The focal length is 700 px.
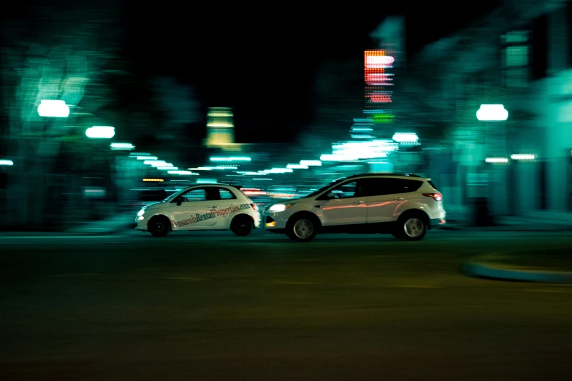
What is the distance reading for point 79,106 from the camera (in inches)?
1033

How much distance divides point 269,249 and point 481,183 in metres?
13.1

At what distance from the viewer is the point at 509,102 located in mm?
27812

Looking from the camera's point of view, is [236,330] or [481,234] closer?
[236,330]

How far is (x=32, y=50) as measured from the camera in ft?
79.1

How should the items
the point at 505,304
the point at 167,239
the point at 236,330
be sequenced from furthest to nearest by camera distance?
the point at 167,239, the point at 505,304, the point at 236,330

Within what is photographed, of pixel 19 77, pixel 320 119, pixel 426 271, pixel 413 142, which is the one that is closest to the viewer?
pixel 426 271

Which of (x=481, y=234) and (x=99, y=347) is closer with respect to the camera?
(x=99, y=347)

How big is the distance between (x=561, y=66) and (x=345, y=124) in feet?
43.7

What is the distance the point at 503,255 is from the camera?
13.9m

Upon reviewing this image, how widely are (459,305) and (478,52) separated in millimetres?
20582

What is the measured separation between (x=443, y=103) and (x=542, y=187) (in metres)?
7.60

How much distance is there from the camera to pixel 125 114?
95.5 feet

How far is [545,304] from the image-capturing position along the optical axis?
9352mm

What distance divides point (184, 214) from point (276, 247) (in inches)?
178

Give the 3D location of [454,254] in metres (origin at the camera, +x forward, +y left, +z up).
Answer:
(15.88, -3.79, -1.44)

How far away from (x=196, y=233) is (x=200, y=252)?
683 centimetres

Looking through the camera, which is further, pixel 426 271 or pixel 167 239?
pixel 167 239

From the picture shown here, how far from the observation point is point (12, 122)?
83.0 ft

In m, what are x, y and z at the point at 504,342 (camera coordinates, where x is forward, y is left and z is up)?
(7.21, -2.24, -1.56)

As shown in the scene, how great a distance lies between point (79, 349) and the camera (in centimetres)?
698

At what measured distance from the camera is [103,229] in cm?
2520

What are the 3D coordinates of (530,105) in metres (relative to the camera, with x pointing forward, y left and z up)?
(30.23, -10.52, 3.66)
